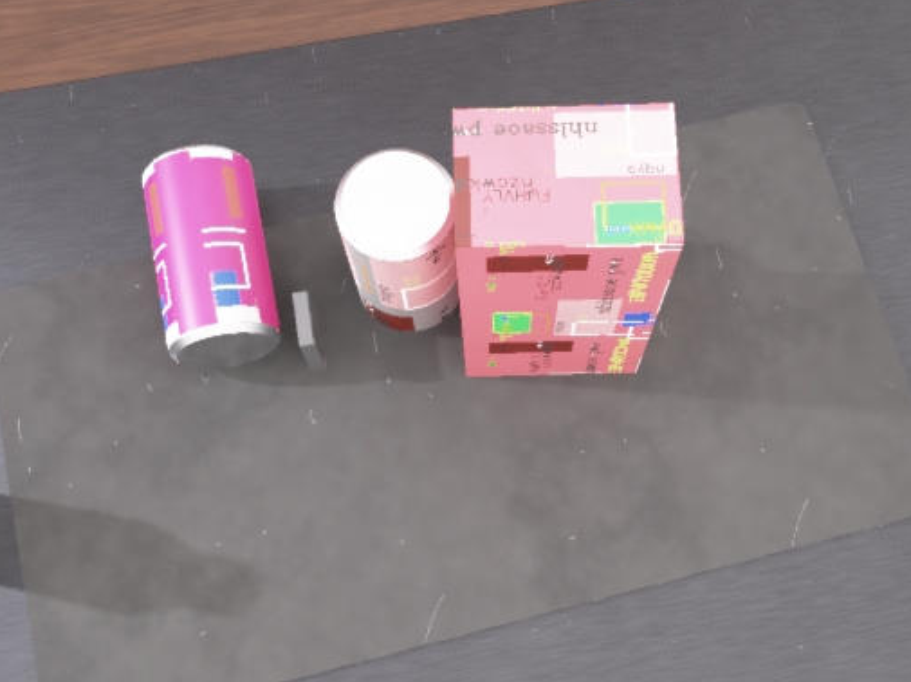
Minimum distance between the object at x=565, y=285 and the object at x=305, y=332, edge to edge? ~3 inches.
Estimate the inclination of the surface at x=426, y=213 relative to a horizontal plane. ~0°.
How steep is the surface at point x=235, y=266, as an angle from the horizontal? ~33°.
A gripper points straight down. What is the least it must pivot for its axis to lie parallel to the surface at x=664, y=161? ~90°.
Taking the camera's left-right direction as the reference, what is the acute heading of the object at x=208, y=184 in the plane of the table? ~78°.
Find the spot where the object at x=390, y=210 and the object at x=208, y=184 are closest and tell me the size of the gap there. ~2 inches.
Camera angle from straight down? ~19°.
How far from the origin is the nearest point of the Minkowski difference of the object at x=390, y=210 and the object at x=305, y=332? ~1 inch.
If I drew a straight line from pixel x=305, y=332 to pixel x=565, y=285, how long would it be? ~7 inches.
